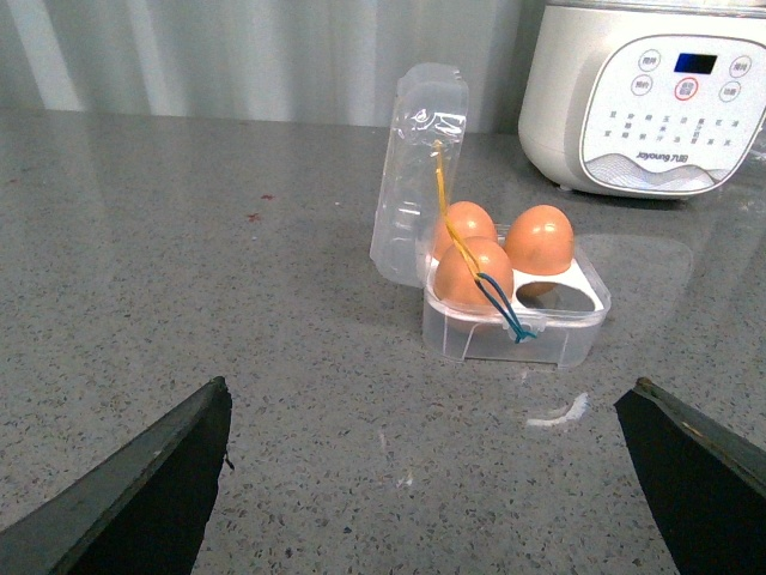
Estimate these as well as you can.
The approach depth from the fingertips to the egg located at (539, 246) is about 17.9 centimeters.
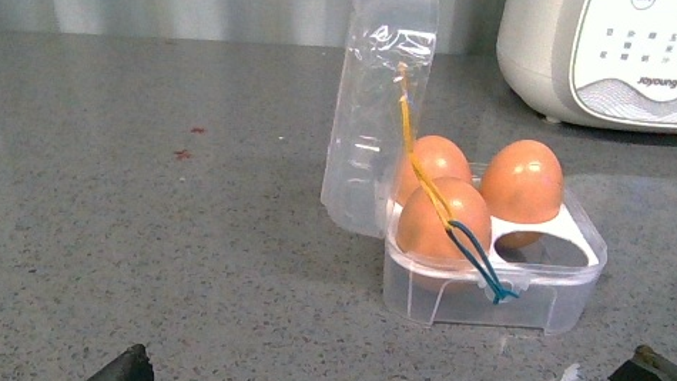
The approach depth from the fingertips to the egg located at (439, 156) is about 18.6 centimeters.
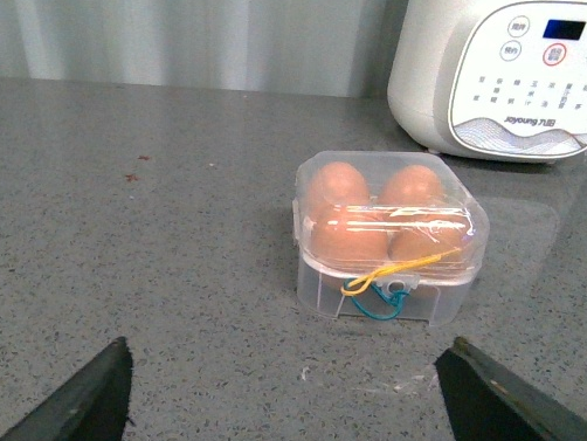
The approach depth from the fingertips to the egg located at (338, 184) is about 18.7 centimeters.
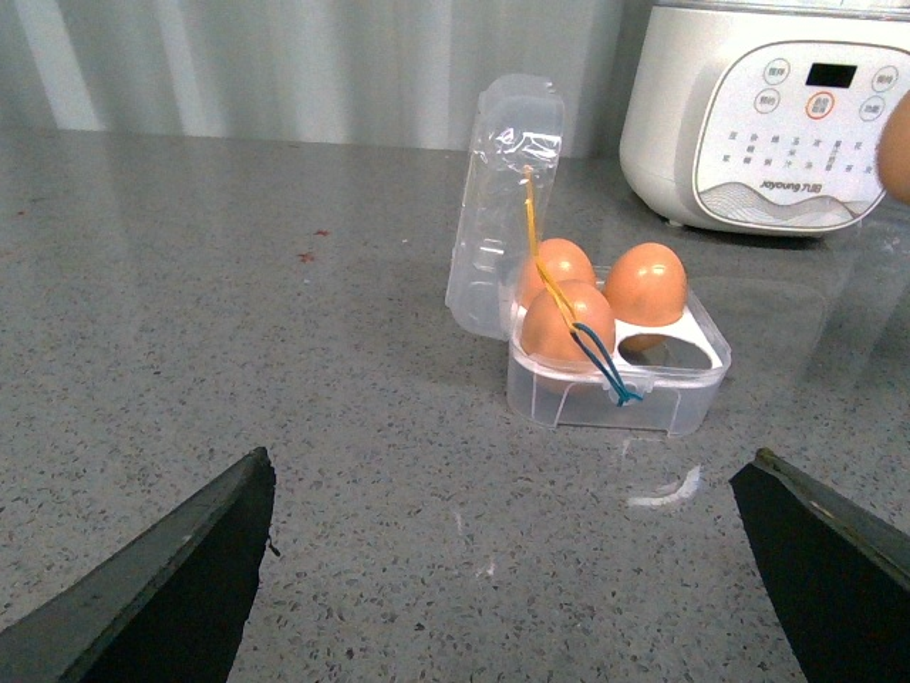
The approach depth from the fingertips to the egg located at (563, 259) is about 18.6 centimeters.
